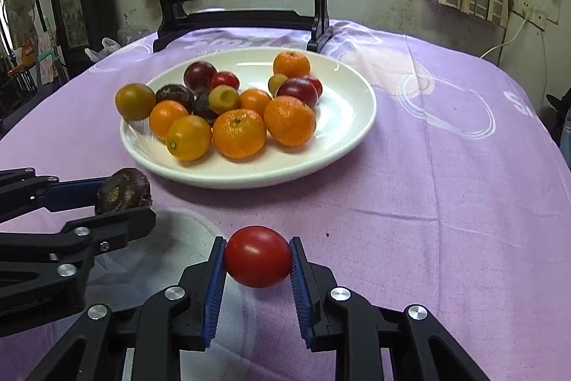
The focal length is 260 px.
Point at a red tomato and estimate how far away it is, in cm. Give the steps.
Position in the image: (258, 258)
Endpoints: (223, 256), (290, 256)
Size in the image = 290 - 223 = 67 px
Real size ~ 2.9 cm
Depth = focal length * real size / size in the image = 260 * 2.9 / 67 = 11.3 cm
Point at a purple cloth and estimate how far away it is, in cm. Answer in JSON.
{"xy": [455, 210], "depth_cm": 16.5}
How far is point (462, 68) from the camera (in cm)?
32.5
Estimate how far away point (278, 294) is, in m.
0.143
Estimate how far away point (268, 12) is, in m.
0.422
